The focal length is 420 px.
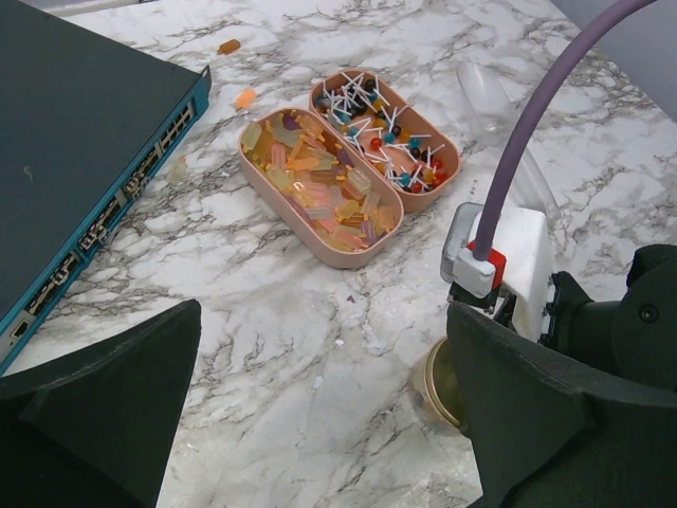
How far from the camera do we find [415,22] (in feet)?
2.059

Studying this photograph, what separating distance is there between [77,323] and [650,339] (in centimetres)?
41.2

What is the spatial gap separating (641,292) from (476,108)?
0.474 m

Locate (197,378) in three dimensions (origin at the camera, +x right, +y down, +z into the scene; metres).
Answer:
(-0.128, 0.105, 0.364)

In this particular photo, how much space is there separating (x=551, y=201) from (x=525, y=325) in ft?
1.091

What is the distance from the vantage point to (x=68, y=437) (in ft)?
0.252

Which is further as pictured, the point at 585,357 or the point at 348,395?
the point at 348,395

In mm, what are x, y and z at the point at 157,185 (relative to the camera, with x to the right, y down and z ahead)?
(-197, -78, 440)

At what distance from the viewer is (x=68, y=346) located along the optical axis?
0.359 meters

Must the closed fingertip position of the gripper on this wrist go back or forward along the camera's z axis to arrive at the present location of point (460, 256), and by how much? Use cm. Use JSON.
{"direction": "forward", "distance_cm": 3.8}

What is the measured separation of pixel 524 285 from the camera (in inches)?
7.54

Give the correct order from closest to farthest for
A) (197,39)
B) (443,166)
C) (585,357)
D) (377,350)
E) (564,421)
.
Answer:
(564,421) → (585,357) → (377,350) → (443,166) → (197,39)

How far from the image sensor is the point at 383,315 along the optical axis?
1.367 ft

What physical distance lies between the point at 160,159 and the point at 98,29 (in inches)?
9.25

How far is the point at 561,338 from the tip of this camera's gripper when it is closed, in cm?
15.0

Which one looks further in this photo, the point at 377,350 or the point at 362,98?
the point at 362,98

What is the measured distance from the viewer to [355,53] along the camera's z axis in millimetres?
578

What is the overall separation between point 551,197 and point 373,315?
259mm

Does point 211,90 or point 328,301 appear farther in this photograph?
point 211,90

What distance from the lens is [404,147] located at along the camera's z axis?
49.9 centimetres

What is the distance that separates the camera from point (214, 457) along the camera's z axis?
0.340m

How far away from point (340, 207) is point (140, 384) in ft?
1.171

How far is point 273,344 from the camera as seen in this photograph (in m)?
0.387

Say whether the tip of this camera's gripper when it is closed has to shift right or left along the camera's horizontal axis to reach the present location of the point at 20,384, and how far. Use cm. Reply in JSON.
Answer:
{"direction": "left", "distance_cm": 5.3}

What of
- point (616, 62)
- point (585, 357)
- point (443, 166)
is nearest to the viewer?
point (585, 357)

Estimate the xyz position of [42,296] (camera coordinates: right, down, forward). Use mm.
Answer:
(-255, 32, 349)

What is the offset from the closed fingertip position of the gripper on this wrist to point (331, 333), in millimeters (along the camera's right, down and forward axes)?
(-3, 53, 251)
